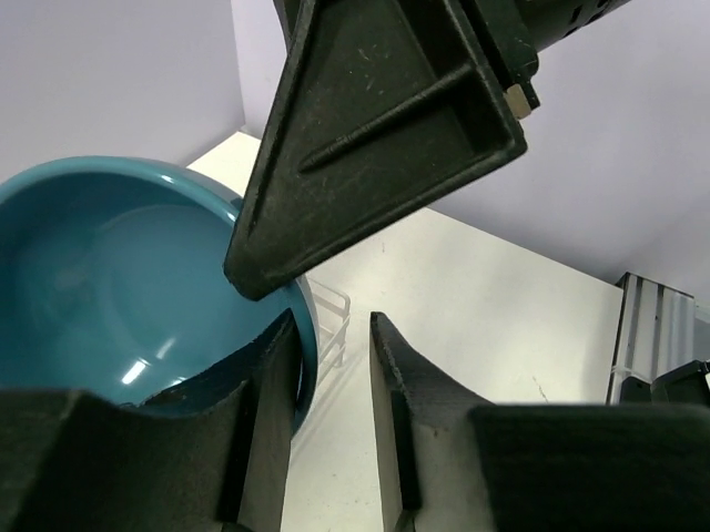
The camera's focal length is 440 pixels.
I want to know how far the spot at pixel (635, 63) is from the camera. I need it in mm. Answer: 481 mm
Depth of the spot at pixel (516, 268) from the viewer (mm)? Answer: 639 mm
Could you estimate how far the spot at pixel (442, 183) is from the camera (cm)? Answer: 10.9 cm
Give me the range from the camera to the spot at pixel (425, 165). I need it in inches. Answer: 4.4 in
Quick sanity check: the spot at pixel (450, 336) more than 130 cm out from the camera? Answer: nope
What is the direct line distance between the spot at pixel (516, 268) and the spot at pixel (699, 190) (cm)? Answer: 23.8 cm
